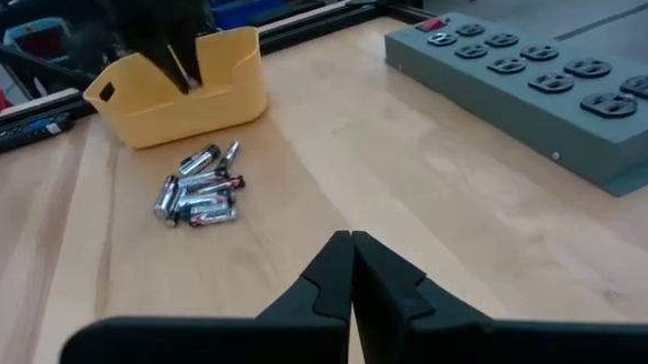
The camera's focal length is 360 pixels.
(1) farther from camera: the spot at (238, 8) or the spot at (464, 228)?
Solution: spot at (238, 8)
(2) quick check: the spot at (215, 12) or the spot at (440, 274) closer to cam?
Solution: spot at (440, 274)
(3) What's nearer the camera in this picture, the spot at (86, 139) or the spot at (409, 154)?
Solution: spot at (409, 154)
(4) distance camera the spot at (387, 90)
(Unit: cm) Roughly is fine. Leave out the unit.
Solution: 44
